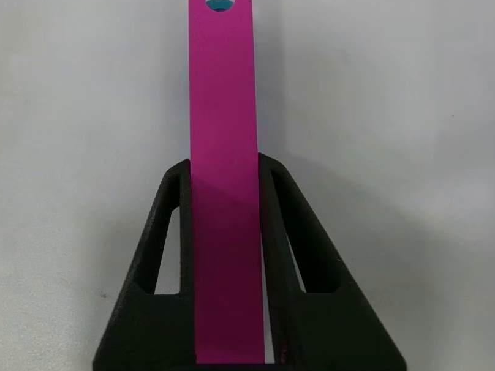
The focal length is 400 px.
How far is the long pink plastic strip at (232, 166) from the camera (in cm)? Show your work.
Real size ≈ 1.9 cm
Opposite edges: (190, 168), (257, 166)
Apparent size = sqrt((257 - 190)^2 + (168 - 166)^2) = 67 px
Distance = focal length * real size / apparent size = 400 * 1.9 / 67 = 11.3 cm
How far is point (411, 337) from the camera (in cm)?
12.2
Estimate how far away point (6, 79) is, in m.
0.145
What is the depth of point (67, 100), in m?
0.142
